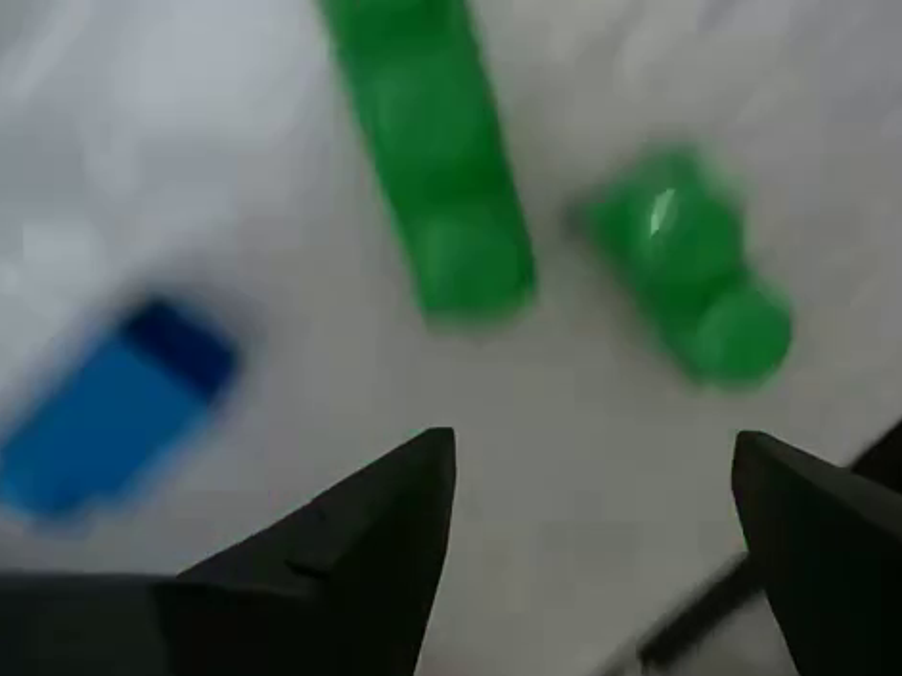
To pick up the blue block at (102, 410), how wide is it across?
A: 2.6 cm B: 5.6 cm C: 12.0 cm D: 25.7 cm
A
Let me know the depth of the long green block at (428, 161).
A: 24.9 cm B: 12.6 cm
B
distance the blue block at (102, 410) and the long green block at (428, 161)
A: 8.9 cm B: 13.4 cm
A
